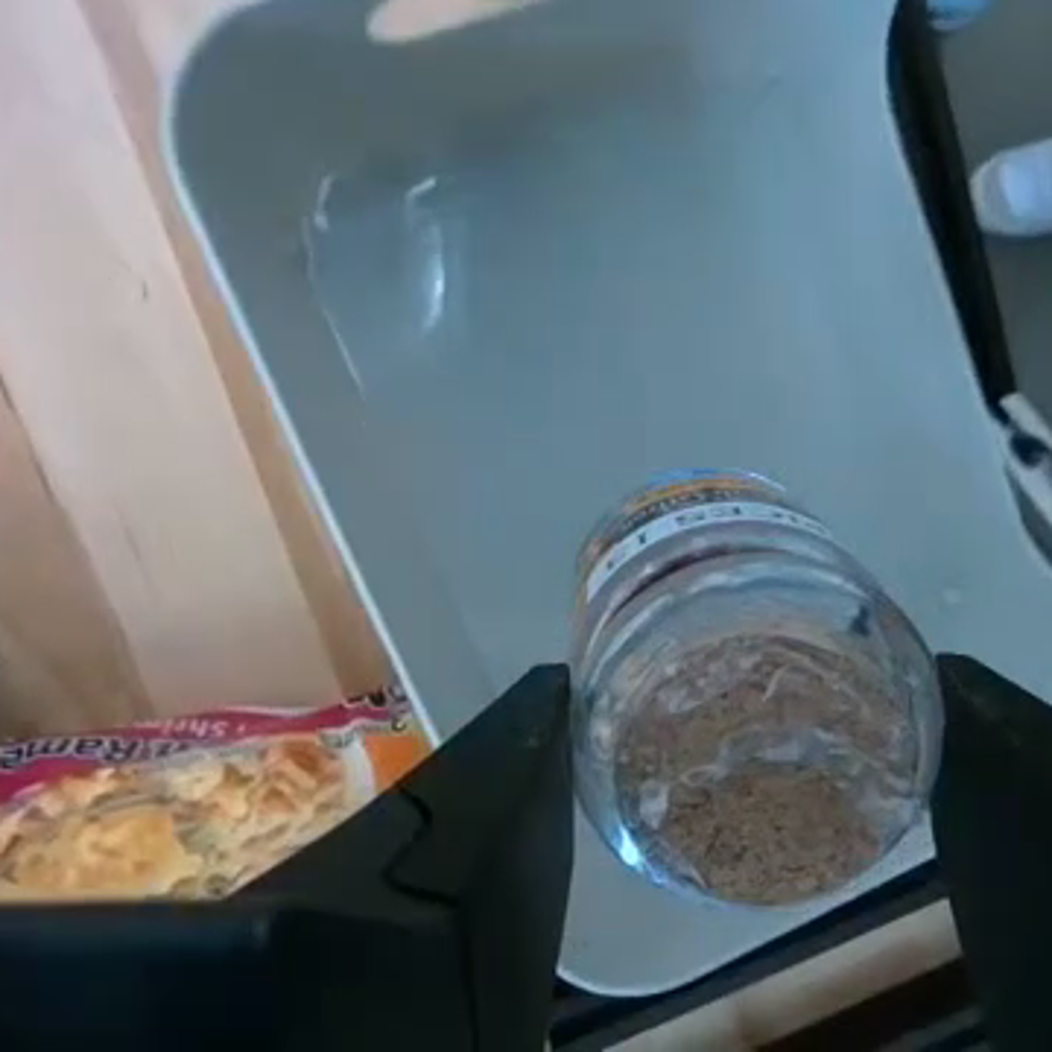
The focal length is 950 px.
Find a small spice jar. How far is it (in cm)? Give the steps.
Position in the image: (755, 702)
Endpoints: (577, 689), (936, 689)
Apparent span = 936 - 577 = 359 px
Real span ≈ 3.5 cm
Depth = focal length * real span / apparent span = 950 * 3.5 / 359 = 9.3 cm
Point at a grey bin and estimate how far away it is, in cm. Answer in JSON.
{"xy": [585, 349], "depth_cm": 24.7}
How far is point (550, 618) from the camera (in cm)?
25.3
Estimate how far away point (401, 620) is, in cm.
19.0
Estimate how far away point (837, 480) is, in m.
0.258
